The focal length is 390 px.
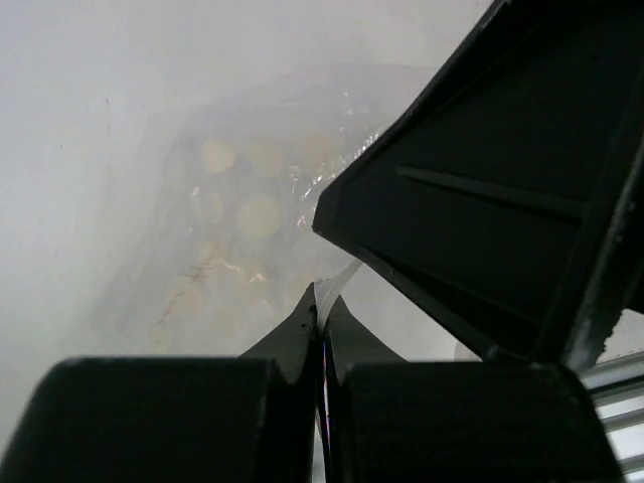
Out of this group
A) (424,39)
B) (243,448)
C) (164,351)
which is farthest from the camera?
(424,39)

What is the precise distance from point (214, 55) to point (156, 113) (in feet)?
0.24

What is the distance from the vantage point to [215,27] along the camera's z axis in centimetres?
35.4

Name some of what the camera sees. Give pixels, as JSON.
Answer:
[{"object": "small clear crinkly plastic pouch", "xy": [236, 215]}]

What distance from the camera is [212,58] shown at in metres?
0.35

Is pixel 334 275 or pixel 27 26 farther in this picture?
pixel 27 26

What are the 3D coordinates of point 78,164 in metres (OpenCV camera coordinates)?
(-0.210, -0.065, 0.336)

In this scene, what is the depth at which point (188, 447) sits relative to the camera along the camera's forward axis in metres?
0.03

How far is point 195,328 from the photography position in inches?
12.12

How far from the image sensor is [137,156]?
1.092 feet

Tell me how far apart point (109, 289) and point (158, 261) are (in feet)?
0.15

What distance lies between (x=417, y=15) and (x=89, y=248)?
0.35 metres

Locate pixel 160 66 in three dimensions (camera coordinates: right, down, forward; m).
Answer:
(-0.145, -0.154, 0.348)

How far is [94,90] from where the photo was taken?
34.9 cm

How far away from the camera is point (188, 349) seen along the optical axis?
30.6 centimetres

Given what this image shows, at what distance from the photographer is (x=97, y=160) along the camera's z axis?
13.20 inches

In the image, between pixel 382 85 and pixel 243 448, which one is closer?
pixel 243 448

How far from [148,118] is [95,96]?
57 millimetres
